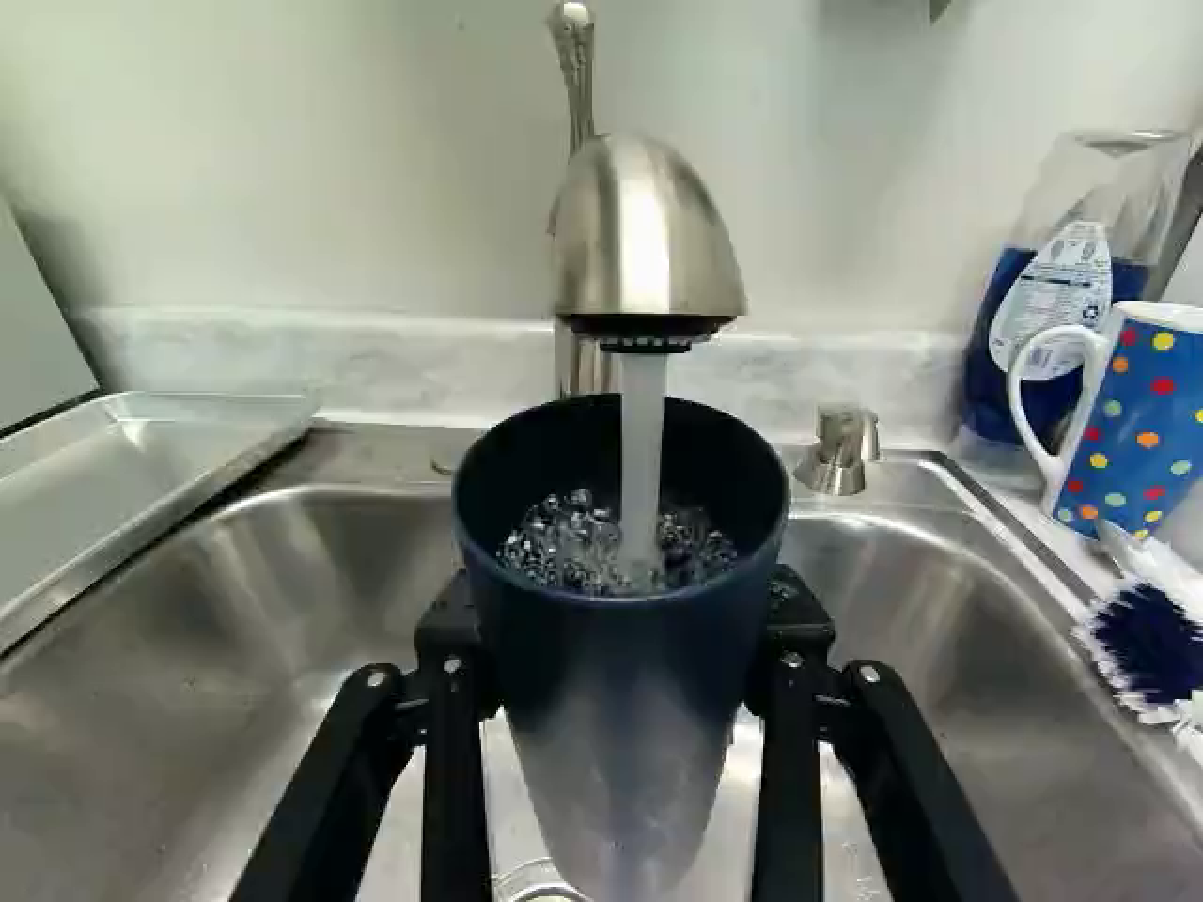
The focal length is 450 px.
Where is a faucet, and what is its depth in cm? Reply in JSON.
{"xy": [653, 290], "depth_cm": 9.5}
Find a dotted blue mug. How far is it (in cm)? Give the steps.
Position in the image: (1124, 465)
Endpoints: (1105, 318), (1105, 517)
Apparent size = 517 - 318 = 199 px
Actual size ≈ 12.6 cm
Distance = focal length × actual size / apparent size = 450 × 12.6 / 199 = 28.5 cm
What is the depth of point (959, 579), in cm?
28.8
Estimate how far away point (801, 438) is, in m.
0.419
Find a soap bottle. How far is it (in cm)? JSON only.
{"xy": [1083, 248], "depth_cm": 28.6}
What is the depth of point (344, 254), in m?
0.401
